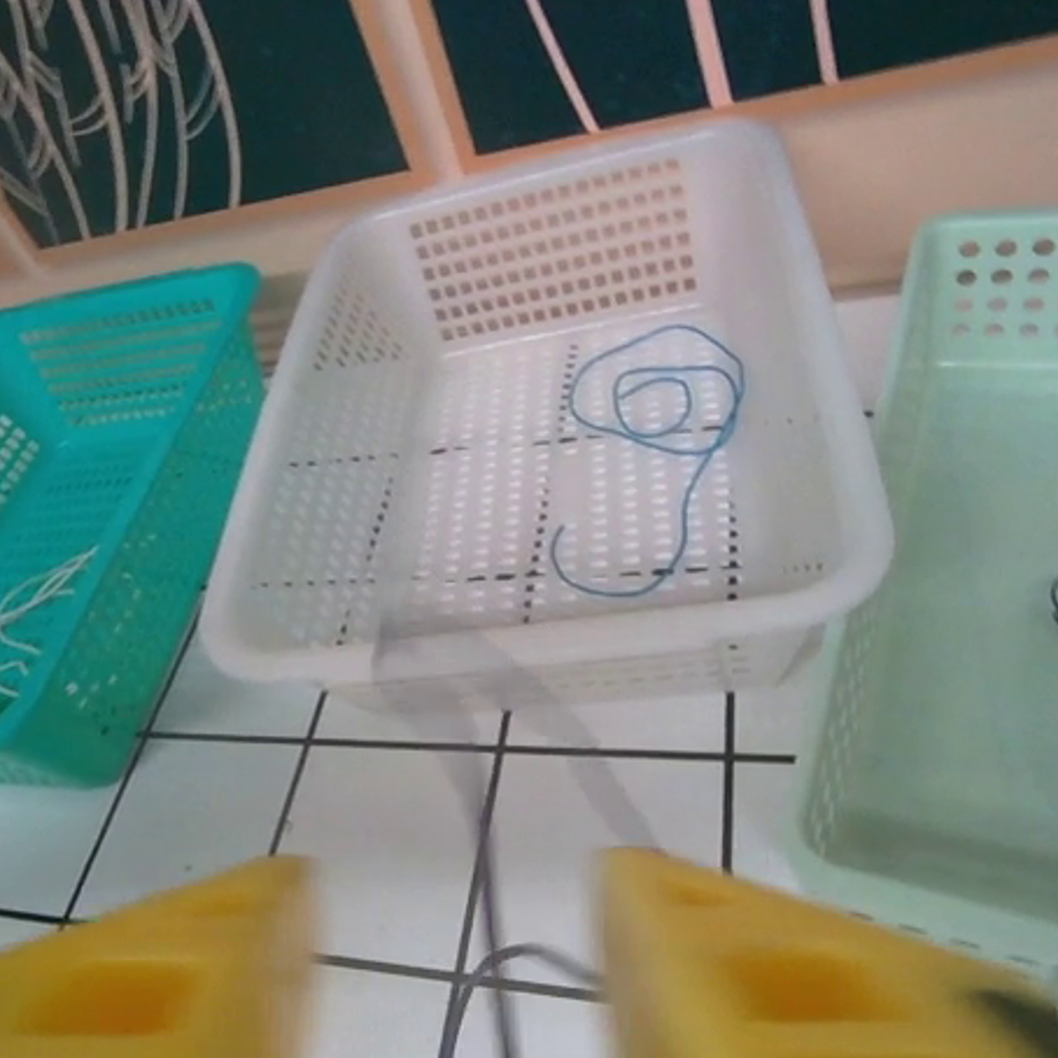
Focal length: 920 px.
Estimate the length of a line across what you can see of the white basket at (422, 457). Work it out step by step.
Physical size ~ 26.1 cm
Edges: (238, 497), (850, 383)
Size in pixels = sqrt((850 - 238)**2 + (497 - 383)**2) = 623 px
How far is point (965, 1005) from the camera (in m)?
0.06
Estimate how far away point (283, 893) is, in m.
0.08
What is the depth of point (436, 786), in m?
0.42
